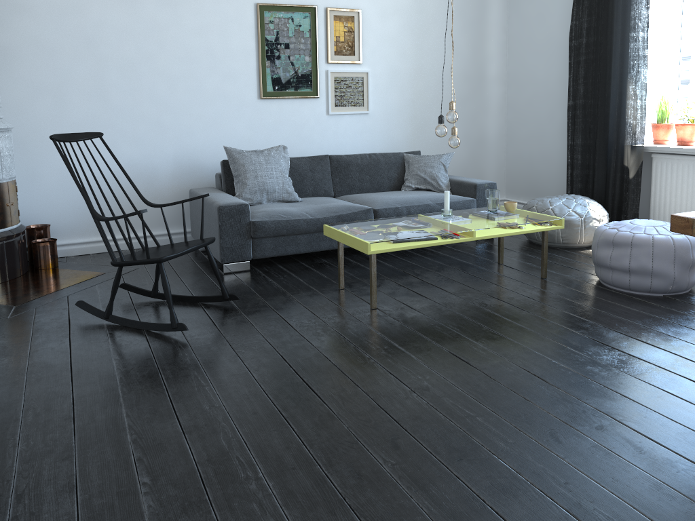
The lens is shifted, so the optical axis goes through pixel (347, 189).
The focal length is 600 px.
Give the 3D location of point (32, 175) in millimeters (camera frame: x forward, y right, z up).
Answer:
(4546, -2398, 106)

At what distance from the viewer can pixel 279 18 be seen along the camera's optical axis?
5242 mm

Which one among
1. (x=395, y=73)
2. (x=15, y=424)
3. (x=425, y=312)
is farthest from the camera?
(x=395, y=73)

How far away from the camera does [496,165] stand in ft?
21.2

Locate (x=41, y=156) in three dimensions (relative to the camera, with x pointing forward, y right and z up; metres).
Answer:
(4.56, -2.33, 0.25)

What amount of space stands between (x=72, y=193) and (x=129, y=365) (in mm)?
2469

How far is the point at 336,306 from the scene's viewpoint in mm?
3383

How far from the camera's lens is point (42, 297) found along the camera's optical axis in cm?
366

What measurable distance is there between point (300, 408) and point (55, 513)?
856 millimetres

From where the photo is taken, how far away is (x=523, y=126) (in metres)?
6.21

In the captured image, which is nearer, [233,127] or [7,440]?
[7,440]

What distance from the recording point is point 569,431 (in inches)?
80.4

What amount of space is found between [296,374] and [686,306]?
7.28 feet

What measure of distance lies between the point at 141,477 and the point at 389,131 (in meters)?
4.40

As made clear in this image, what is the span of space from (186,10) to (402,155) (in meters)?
2.24

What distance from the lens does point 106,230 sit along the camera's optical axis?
4.82 metres

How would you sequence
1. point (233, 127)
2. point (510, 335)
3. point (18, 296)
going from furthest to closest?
point (233, 127) → point (18, 296) → point (510, 335)

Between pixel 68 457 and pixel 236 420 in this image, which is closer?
pixel 68 457

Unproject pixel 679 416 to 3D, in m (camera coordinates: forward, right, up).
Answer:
(2.13, 1.19, -0.81)

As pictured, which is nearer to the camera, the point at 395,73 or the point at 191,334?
the point at 191,334

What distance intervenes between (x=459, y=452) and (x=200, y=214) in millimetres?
3089

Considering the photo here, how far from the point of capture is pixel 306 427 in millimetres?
2098

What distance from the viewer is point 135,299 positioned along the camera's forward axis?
3.58m
